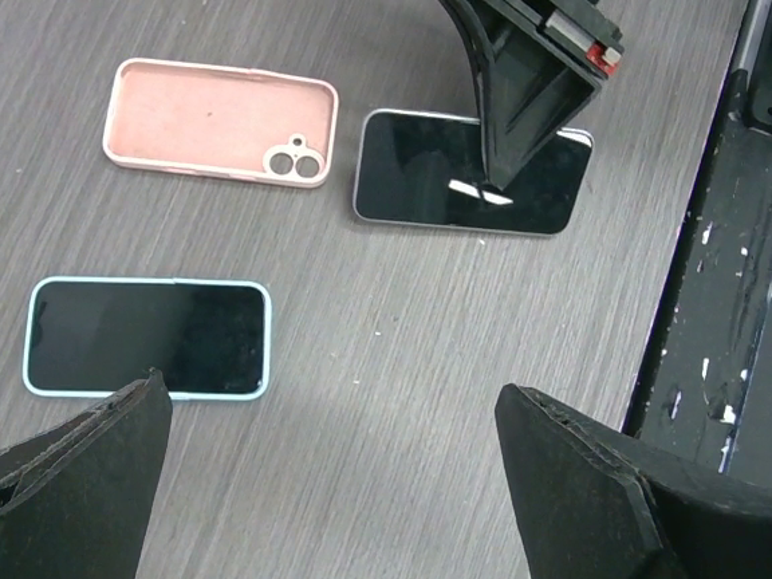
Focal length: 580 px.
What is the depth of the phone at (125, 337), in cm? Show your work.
Actual size ≈ 15.2 cm
Edges: (26, 335), (270, 341)
Apparent size = √((270 - 26)² + (341 - 335)²) = 244 px
Distance = focal length × actual size / apparent size = 580 × 15.2 / 244 = 36.1 cm
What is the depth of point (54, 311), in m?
0.36
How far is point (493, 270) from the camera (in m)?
0.39
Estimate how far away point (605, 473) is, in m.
0.09
